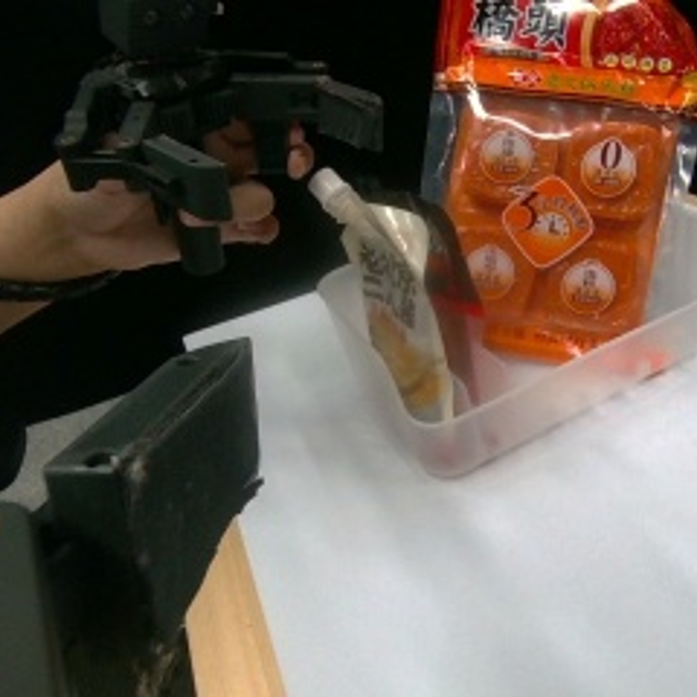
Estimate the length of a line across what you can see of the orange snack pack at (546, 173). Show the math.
True size: about 17.6 cm
Edges: (427, 160), (684, 190)
Size in the image = sqrt((684 - 427)^2 + (190 - 160)^2) = 259 px
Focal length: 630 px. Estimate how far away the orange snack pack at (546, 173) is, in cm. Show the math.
Distance = focal length * true size / size in the image = 630 * 17.6 / 259 = 42.8 cm
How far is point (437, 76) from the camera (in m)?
0.438
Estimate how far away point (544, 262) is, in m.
0.429
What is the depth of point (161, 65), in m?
0.296
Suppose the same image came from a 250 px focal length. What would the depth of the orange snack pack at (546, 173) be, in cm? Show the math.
Distance = focal length * true size / size in the image = 250 * 17.6 / 259 = 17.0 cm
